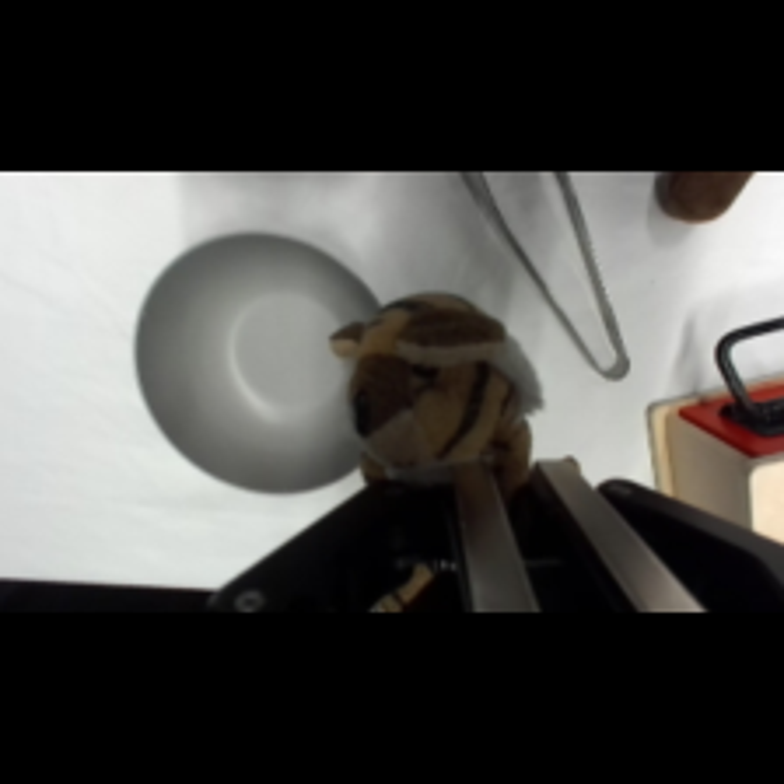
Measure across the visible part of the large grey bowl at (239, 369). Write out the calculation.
Actual size ≈ 17.6 cm
Opposite edges: (236, 484), (268, 234)
Apparent size = sqrt((268 - 236)^2 + (484 - 234)^2) = 252 px
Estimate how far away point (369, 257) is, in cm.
31.4
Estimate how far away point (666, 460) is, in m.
0.343
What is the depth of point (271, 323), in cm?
32.8
